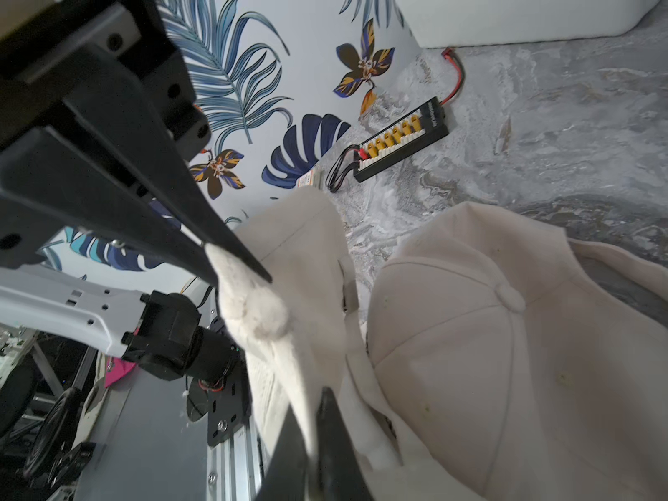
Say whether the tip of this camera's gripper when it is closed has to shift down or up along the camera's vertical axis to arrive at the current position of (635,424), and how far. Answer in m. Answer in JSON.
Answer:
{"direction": "down", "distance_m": 0.039}

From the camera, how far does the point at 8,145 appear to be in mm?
71

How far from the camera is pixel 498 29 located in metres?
0.364

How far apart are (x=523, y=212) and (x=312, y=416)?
26.7 cm

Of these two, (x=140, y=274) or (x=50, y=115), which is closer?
(x=50, y=115)

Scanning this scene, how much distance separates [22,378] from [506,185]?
7.605ft

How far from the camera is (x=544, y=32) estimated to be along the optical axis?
33.1cm

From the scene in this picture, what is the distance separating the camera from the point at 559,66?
0.318m

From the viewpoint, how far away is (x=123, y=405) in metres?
0.566

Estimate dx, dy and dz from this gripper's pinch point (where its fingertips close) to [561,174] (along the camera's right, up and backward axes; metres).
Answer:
(0.206, 0.112, -0.165)

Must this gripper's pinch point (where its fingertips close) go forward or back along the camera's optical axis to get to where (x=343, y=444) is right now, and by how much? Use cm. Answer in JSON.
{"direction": "back", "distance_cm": 2.7}

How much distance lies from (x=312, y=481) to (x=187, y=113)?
129mm

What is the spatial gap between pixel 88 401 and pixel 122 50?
909 millimetres

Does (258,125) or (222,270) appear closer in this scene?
(222,270)

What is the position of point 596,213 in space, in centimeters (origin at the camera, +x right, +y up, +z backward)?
(20.2, 2.7, -23.1)

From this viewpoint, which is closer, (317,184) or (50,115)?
(50,115)

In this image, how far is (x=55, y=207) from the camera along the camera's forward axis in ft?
0.246

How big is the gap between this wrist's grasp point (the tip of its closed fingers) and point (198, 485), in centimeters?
36.3

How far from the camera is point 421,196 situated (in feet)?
1.137

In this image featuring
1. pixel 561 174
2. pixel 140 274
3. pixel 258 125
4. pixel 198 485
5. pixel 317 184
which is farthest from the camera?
pixel 140 274

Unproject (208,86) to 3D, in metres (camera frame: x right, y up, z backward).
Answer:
(-0.223, 0.271, -0.478)

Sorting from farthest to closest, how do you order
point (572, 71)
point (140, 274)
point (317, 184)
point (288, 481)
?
point (140, 274)
point (317, 184)
point (572, 71)
point (288, 481)

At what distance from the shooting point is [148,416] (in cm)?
48.3

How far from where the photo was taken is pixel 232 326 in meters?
0.091

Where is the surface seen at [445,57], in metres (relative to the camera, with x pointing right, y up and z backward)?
(0.173, 0.283, -0.447)

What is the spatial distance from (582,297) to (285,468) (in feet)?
0.720

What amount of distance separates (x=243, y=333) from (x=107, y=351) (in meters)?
0.322
